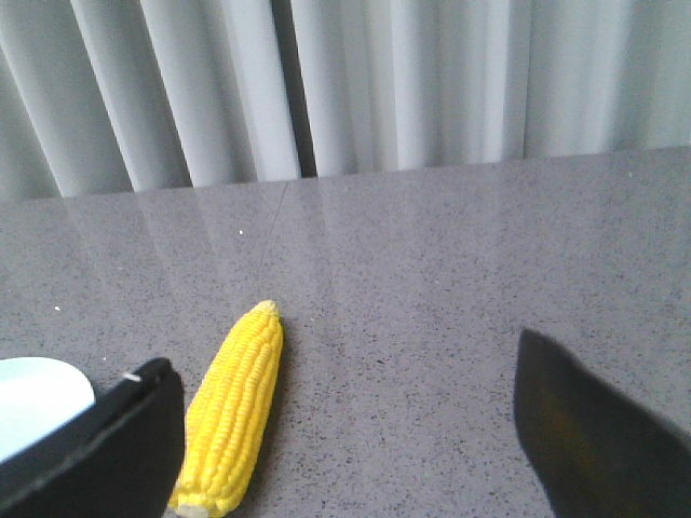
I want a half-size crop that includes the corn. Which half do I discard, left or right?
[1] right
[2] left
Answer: 1
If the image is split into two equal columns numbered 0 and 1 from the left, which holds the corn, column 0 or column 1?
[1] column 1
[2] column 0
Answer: 2
